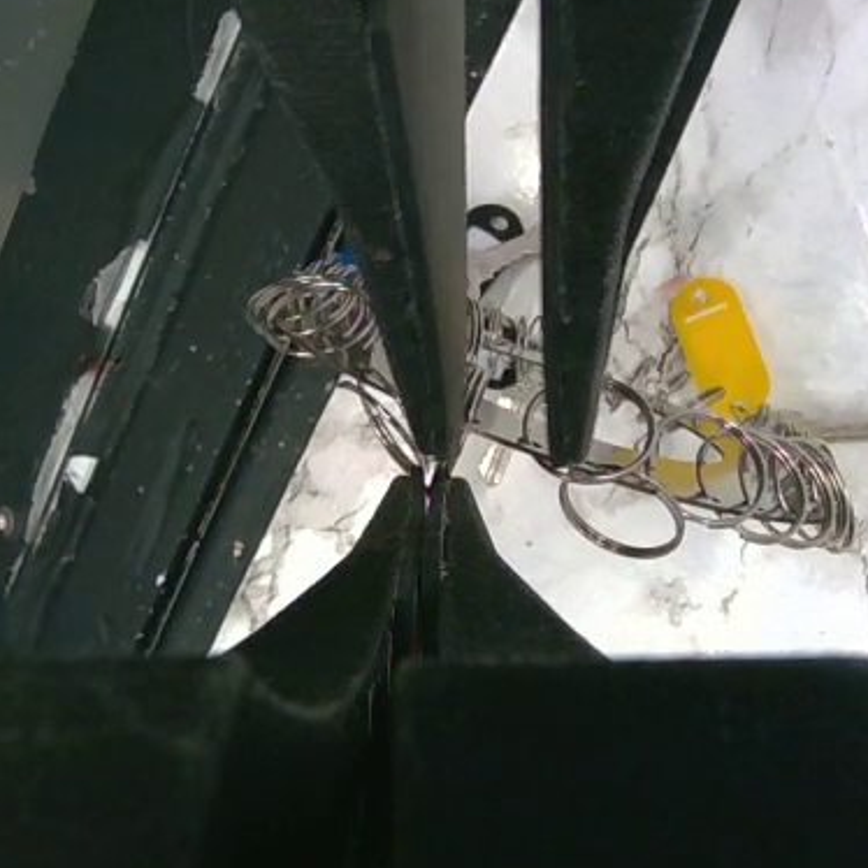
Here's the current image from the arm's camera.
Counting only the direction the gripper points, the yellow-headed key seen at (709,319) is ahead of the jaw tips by 12.3cm.
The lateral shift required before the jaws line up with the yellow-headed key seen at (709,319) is 8.4cm to the right.
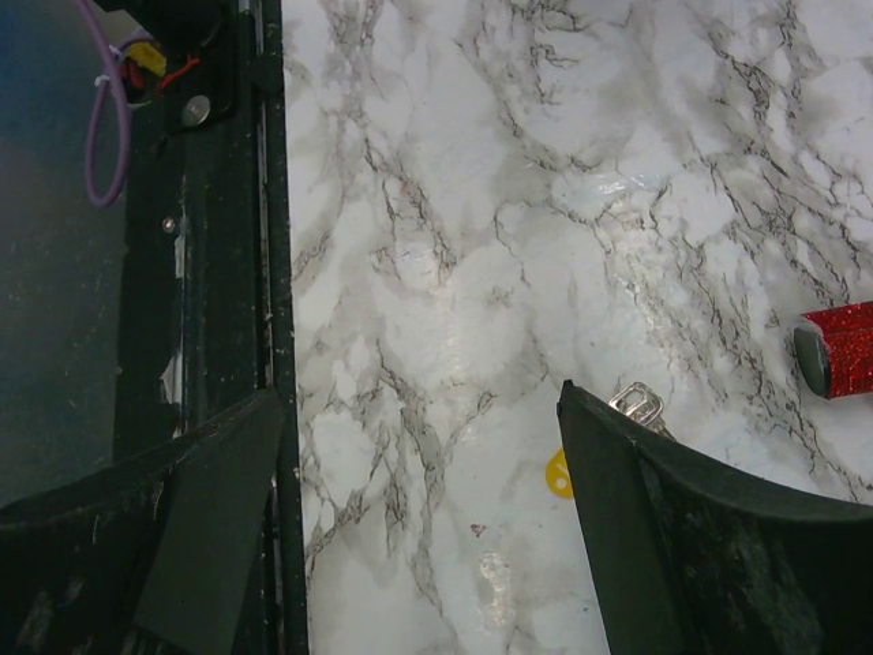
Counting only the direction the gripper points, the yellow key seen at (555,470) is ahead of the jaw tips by 4.3cm.
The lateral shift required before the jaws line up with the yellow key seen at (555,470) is 6.7cm to the right.
